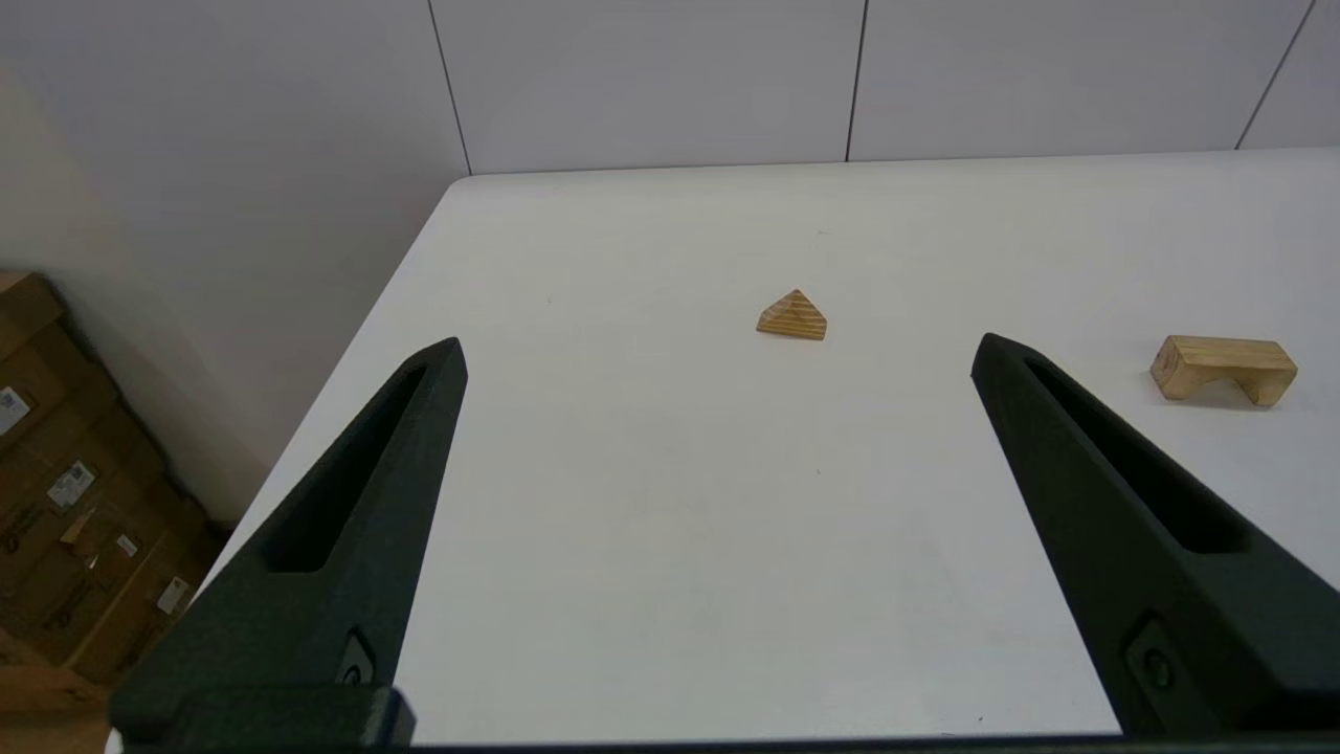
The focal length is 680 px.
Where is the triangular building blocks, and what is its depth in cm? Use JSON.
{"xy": [793, 316], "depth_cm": 48.2}
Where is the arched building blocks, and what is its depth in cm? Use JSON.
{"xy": [1223, 368], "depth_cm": 39.4}
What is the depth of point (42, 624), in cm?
91.0
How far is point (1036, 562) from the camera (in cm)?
33.3
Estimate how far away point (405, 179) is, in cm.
72.0
